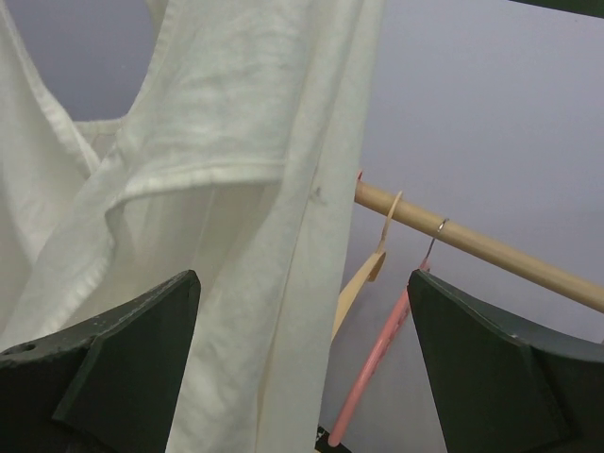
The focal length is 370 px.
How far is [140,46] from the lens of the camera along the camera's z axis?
753mm

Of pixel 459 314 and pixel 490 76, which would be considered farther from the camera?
pixel 490 76

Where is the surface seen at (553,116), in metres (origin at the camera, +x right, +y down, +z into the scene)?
(0.405, -0.186, 0.597)

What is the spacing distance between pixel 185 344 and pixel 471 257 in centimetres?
63.7

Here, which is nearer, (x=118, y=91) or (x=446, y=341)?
(x=446, y=341)

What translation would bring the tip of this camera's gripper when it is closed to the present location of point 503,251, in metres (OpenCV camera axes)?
(0.239, 0.006, 0.291)

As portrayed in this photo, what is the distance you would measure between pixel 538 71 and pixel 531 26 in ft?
0.247

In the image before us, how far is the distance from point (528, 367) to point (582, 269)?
658mm

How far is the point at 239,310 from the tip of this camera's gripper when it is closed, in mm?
54

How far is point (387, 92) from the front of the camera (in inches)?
28.69

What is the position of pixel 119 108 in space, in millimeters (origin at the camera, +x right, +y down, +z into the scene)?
(-398, -261, 782)

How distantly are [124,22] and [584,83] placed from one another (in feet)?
2.698

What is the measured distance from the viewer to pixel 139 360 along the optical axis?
97 millimetres

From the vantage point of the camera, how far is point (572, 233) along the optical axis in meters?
0.592

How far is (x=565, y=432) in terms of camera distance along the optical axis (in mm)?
62

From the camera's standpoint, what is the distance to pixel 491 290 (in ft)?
2.145

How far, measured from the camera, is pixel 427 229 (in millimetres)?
463

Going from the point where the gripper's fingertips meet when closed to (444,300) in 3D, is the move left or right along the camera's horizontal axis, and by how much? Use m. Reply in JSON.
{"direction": "right", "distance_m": 0.044}

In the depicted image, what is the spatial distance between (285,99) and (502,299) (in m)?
0.619

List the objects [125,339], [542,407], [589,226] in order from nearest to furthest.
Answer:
[542,407] < [125,339] < [589,226]

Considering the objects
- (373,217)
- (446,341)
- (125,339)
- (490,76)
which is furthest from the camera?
(373,217)

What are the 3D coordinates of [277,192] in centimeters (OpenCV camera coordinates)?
(-1.4, -1.9, 18.6)

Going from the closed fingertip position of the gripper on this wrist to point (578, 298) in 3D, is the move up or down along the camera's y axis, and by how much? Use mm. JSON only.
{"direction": "down", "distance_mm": 60}

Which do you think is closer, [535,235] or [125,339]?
[125,339]

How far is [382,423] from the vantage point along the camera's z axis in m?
0.771

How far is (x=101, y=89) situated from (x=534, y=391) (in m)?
0.869

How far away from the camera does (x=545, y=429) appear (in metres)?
0.066
